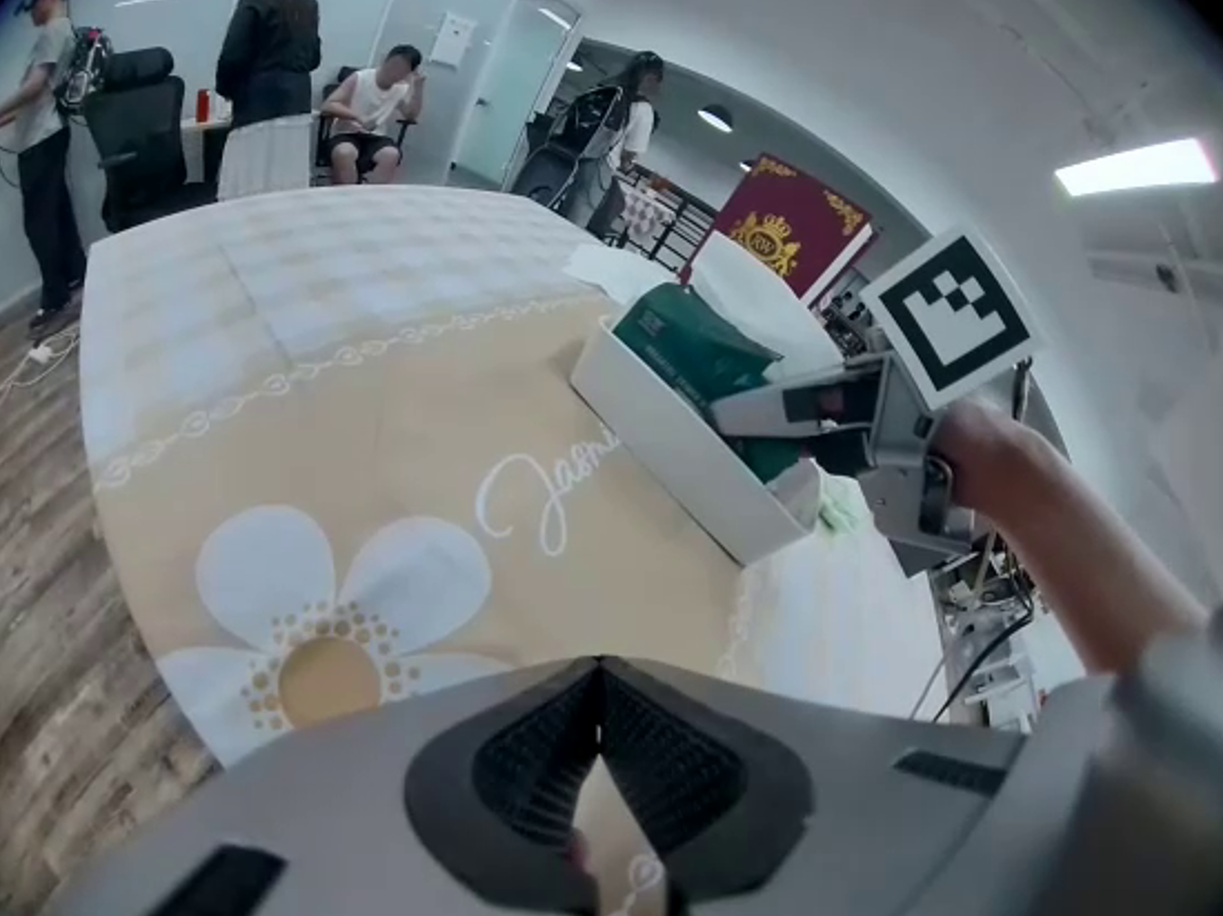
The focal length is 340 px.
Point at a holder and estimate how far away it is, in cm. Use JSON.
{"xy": [692, 461], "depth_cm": 23.0}
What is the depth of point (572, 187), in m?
1.95
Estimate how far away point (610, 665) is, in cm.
10.1
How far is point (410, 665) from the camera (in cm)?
12.0
